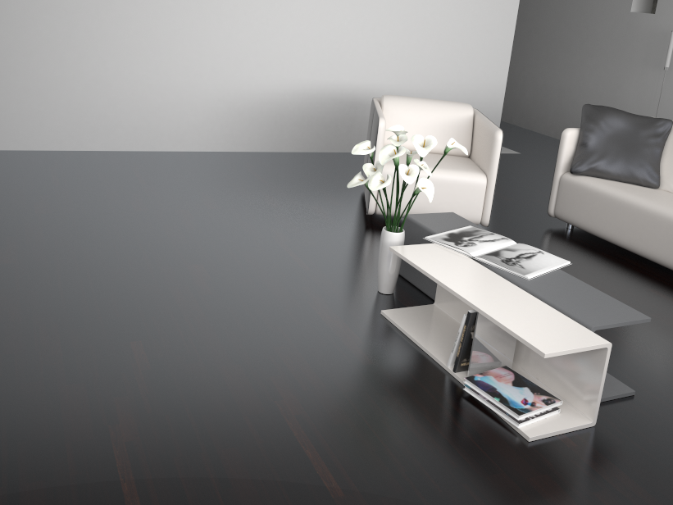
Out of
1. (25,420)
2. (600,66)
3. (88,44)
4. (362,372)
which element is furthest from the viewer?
(600,66)

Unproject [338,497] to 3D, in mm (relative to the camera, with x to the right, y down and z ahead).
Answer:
(4, 669, 2103)

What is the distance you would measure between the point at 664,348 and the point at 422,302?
3.48ft

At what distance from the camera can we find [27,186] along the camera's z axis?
4.42 m

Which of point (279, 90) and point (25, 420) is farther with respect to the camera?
point (279, 90)

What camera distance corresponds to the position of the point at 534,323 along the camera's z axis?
2.55m

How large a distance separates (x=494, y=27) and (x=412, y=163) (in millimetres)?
2749

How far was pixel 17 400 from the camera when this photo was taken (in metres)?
2.36

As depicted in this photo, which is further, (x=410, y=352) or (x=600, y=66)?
(x=600, y=66)

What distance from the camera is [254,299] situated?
3.24 m

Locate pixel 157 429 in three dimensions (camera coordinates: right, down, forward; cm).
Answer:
(-55, 53, 230)

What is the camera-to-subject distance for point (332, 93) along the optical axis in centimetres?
605

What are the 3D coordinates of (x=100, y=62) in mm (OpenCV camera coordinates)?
(-1748, -1396, 5199)

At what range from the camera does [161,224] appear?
404cm

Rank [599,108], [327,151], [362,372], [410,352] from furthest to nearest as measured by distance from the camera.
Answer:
1. [327,151]
2. [599,108]
3. [410,352]
4. [362,372]

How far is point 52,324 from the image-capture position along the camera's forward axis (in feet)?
9.32

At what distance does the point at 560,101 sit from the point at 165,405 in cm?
682

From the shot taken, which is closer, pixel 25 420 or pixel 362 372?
pixel 25 420

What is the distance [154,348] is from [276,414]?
1.95 ft

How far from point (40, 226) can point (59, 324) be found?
1148 mm

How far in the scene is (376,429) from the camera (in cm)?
242

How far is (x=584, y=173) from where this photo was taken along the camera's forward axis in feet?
15.1

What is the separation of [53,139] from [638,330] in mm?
4127
